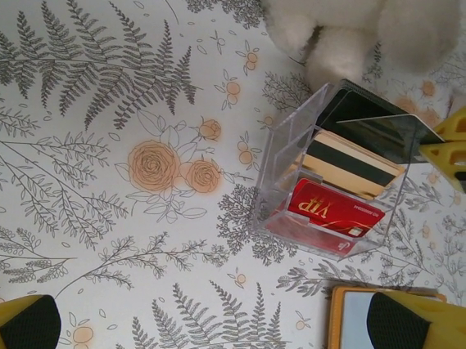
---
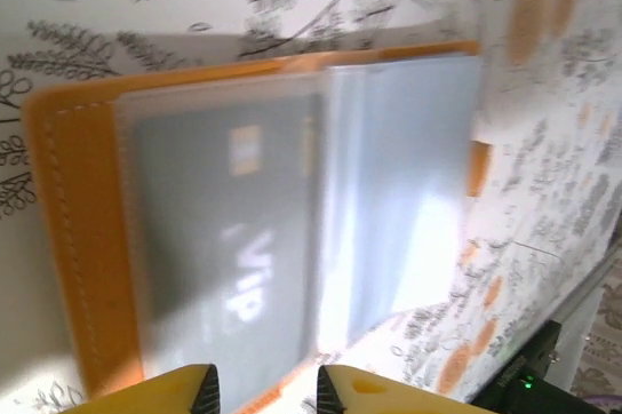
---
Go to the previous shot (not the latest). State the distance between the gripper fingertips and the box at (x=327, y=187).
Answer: 18.1 cm.
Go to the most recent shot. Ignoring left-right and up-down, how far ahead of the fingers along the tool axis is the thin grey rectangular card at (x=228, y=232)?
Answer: 2.6 cm.
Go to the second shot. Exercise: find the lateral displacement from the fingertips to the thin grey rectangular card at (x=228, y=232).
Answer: 1.0 cm to the left.
